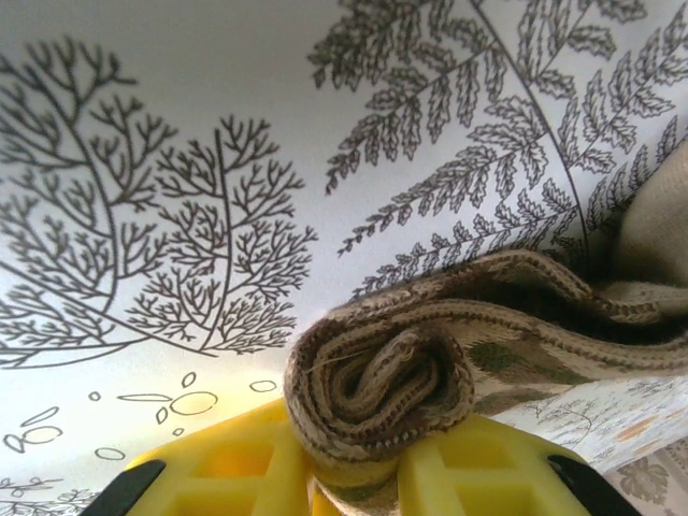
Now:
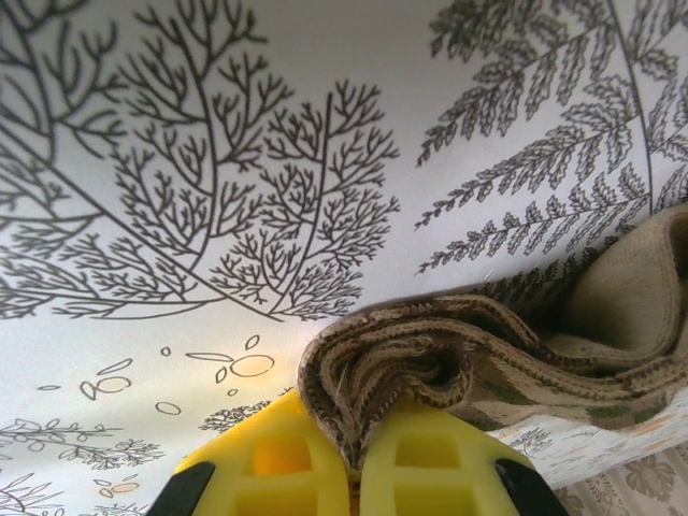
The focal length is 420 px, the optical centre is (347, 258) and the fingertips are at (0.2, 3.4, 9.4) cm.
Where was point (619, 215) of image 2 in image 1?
[551, 228]
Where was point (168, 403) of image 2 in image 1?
[108, 449]
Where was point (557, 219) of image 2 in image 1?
[488, 237]
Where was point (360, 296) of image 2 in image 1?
[296, 325]
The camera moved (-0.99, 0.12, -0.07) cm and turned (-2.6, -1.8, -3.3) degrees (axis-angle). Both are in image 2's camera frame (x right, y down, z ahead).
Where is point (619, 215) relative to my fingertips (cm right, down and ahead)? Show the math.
In image 1: (551, 228)
Lens distortion: small
Corrected for the turn = (551, 228) rotated by (2.6, 1.8, 3.3) degrees = (570, 221)
Disparity in x = 570 - 619 = -49 px
Pixels from centre = 570 - 347 = 223 px
Depth = (focal length * move right - pixels from centre * move ahead) / disparity = (420 * (-0.99) - 223 * (-0.07)) / (-49) = (-415.8 - (-15.61)) / (-49) = -400.19 / (-49) = 8.2 cm
Right of the camera = (x - centre x) * depth / focal length = (619 - 347) * 8.2 / 420 = 5.3 cm
Down from the camera = (y - centre y) * depth / focal length = (215 - 258) * 8.2 / 420 = -0.8 cm
From the fingertips = (right, down, depth) - fingertips = (5.3, -0.8, 8.2) - (0.2, 3.4, 9.4) = (5.1, -4.2, -1.2) cm
Between the fingers? no
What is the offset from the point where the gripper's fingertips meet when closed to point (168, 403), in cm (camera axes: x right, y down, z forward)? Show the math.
In image 1: (108, 449)
Lens distortion: small
Corrected for the turn = (108, 449) rotated by (2.6, 1.8, 3.3) degrees = (120, 410)
Disparity in x = 120 - 168 = -48 px
Pixels from centre = 120 - 347 = -227 px
Depth = (focal length * move right - pixels from centre * move ahead) / disparity = (420 * (-0.99) - (-227) * (-0.07)) / (-48) = (-415.8 - 15.89) / (-48) = -431.69 / (-48) = 9.0 cm
Right of the camera = (x - centre x) * depth / focal length = (168 - 347) * 9.0 / 420 = -3.8 cm
Down from the camera = (y - centre y) * depth / focal length = (403 - 258) * 9.0 / 420 = 3.1 cm
From the fingertips = (right, down, depth) - fingertips = (-3.8, 3.1, 9.0) - (0.2, 3.4, 9.4) = (-4.0, -0.3, -0.4) cm
Between the fingers? maybe
